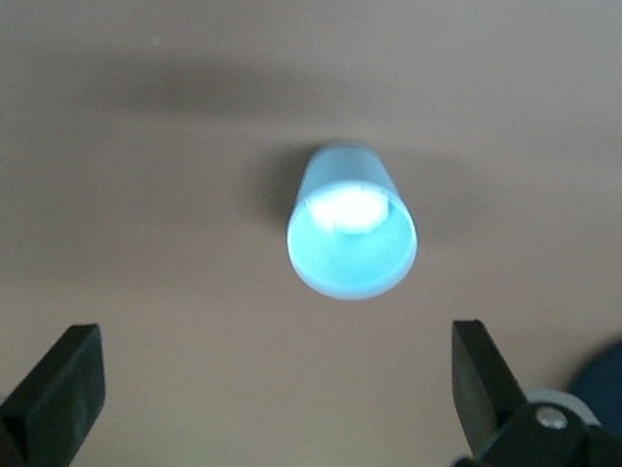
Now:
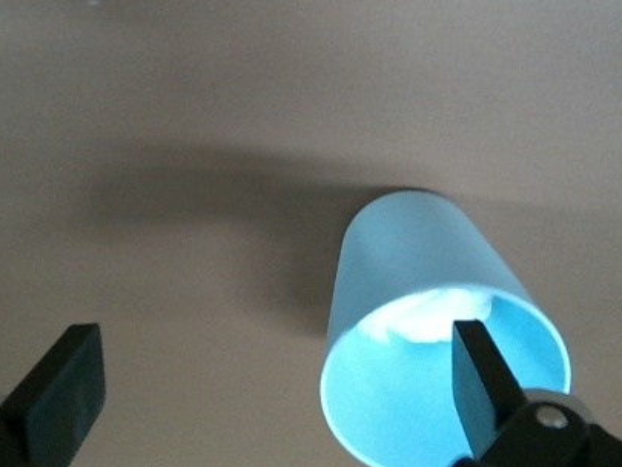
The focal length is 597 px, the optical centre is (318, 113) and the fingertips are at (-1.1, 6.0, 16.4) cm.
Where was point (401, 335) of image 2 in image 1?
[340, 230]
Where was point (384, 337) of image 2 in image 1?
[330, 232]
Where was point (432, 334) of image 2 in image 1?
[356, 224]
